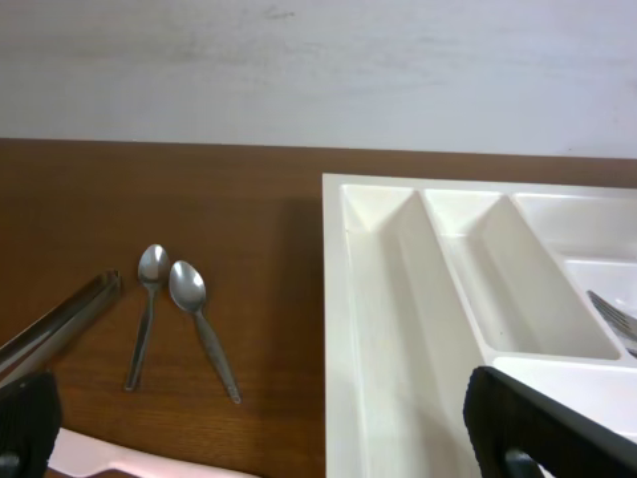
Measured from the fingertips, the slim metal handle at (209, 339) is 0.235m away.
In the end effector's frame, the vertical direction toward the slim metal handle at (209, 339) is down.
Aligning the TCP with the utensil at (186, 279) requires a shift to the left.
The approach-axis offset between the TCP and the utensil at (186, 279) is 0.227m.
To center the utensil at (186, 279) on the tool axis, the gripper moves 0.064m to the left and 0.109m down.
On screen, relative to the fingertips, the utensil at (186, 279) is higher.
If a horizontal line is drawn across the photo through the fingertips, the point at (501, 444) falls below it.
